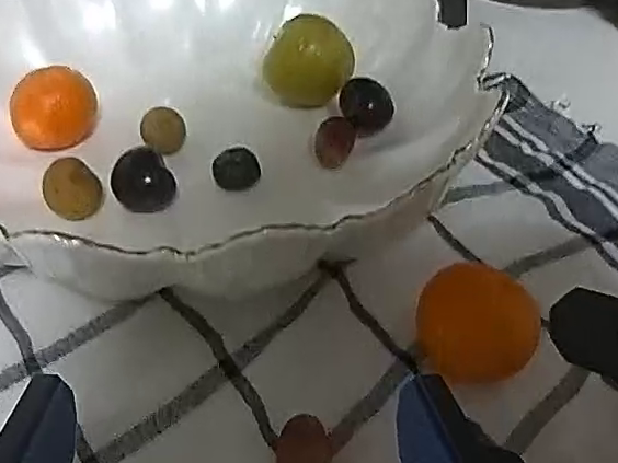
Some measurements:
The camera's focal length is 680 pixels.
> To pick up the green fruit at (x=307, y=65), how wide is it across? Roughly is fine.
2 in.
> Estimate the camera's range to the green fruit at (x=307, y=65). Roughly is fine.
13 in.
